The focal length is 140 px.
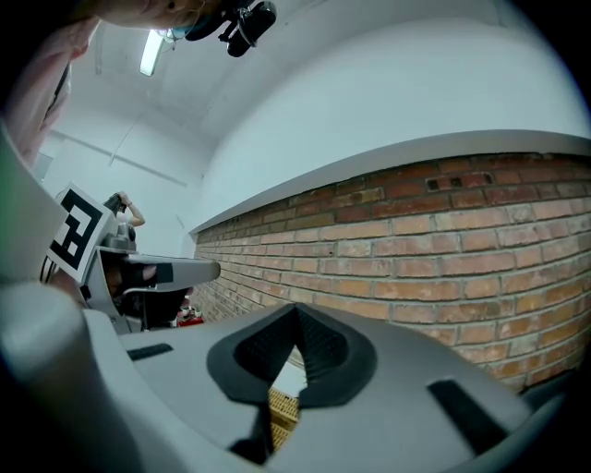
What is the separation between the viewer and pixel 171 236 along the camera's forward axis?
1515mm

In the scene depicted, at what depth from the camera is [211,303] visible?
3.232 feet

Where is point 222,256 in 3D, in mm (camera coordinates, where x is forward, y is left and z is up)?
(1015, 577, -168)

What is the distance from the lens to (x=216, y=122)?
5.581 ft

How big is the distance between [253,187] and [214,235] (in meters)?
0.88

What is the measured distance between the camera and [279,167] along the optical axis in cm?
53.4

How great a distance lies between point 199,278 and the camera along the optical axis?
0.11 m

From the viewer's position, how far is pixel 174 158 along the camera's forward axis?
1584 mm

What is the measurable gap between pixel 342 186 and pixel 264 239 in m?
0.45

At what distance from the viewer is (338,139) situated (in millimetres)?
374

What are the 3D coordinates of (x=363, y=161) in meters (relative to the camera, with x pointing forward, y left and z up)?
(0.342, -0.190, 0.207)

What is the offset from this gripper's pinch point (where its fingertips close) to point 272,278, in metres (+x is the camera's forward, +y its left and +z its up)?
(0.495, 0.094, -0.141)

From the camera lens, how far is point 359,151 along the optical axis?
31.9 centimetres

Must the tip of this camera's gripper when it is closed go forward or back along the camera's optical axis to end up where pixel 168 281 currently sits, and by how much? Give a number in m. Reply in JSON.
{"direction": "back", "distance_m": 0.019}

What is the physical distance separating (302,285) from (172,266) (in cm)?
45.4

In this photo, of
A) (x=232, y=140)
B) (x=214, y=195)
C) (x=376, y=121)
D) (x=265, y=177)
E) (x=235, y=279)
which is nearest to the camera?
(x=376, y=121)

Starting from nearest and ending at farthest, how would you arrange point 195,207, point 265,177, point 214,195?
point 265,177
point 214,195
point 195,207

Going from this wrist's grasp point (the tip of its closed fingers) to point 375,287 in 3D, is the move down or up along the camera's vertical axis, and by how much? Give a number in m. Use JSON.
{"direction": "down", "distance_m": 0.094}

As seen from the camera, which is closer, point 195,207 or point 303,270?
point 303,270

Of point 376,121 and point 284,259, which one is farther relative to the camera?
point 284,259

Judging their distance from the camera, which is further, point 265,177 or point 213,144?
point 213,144

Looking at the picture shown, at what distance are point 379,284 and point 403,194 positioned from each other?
0.893 ft

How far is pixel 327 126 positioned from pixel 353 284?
543 millimetres

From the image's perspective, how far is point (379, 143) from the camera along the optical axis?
0.936 ft

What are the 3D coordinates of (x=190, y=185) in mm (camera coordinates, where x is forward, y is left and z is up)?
(1773, 1604, 762)

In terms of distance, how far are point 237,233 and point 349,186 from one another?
765mm

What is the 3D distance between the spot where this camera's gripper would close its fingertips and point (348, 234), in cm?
37.9
